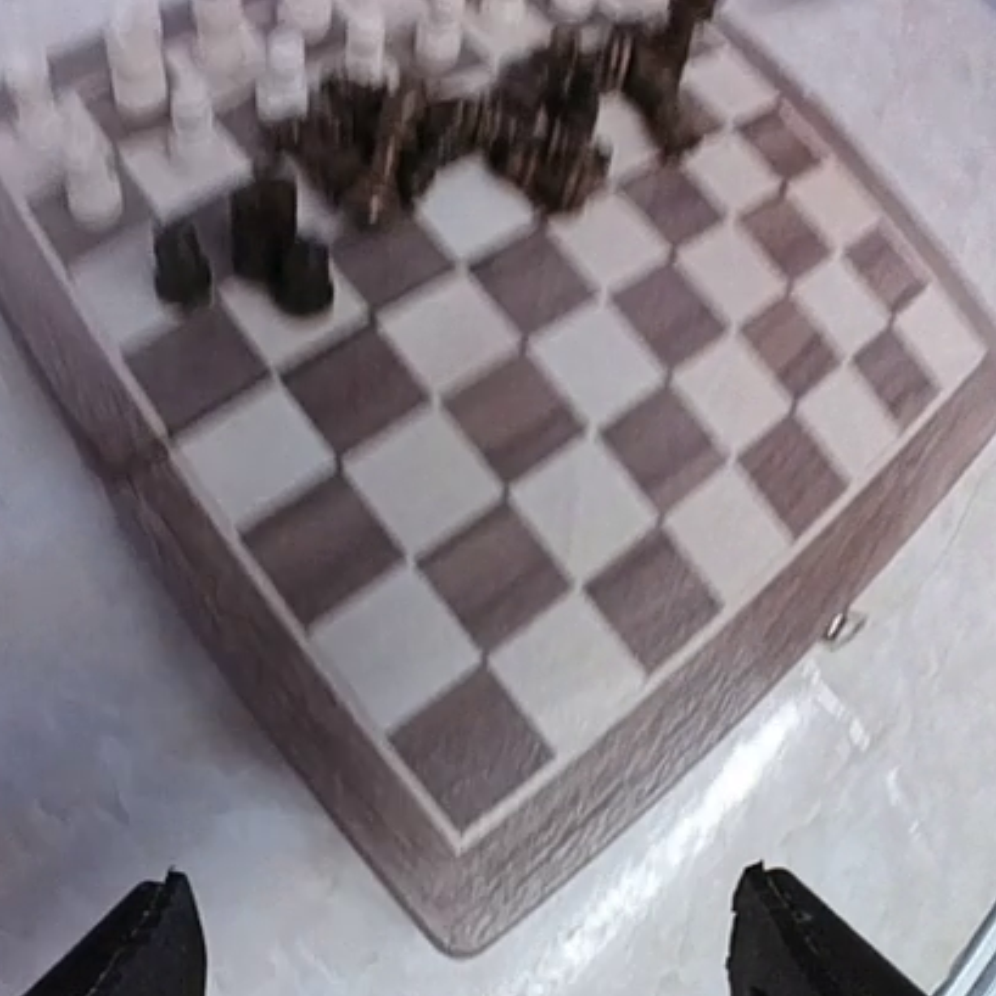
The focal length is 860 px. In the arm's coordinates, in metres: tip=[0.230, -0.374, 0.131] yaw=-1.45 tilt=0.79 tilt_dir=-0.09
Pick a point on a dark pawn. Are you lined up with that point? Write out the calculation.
Dark pawn: at (183, 276)
Spot straight below the gripper: (375, 851)
Gap right in the image ≈ -0.052 m
Gap up in the image ≈ 0.141 m
Image right, in the arm's axes = (cos(yaw), sin(yaw)) = (cos(-1.45), sin(-1.45)) = (0.121, -0.993)
Image up, in the arm's axes = (-sin(yaw), cos(yaw)) = (0.993, 0.121)
Move = gap right × image right + gap up × image up = -0.052 × (0.121, -0.993) + 0.141 × (0.993, 0.121) = (0.134, 0.069) m
New position = tip + move = (0.230, -0.374) + (0.134, 0.069) = (0.364, -0.305) m
Length of the move = √(0.134² + 0.069²) = 0.151 m
Lined up (within 0.02 m)? 0.151 ≥ 0.02, so no
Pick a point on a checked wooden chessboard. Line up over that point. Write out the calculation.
Checked wooden chessboard: at (507, 522)
Spot straight below the gripper: (375, 851)
Gap right in the image ≈ 0.034 m
Gap up in the image ≈ 0.080 m
Image right, in the arm's axes = (cos(yaw), sin(yaw)) = (cos(-1.45), sin(-1.45)) = (0.121, -0.993)
Image up, in the arm's axes = (-sin(yaw), cos(yaw)) = (0.993, 0.121)
Move = gap right × image right + gap up × image up = 0.034 × (0.121, -0.993) + 0.080 × (0.993, 0.121) = (0.084, -0.024) m
New position = tip + move = (0.230, -0.374) + (0.084, -0.024) = (0.314, -0.398) m
Length of the move = √(0.084² + (-0.024)²) = 0.087 m
Lined up before moving (within 0.02 m)? 0.087 ≥ 0.02, so no
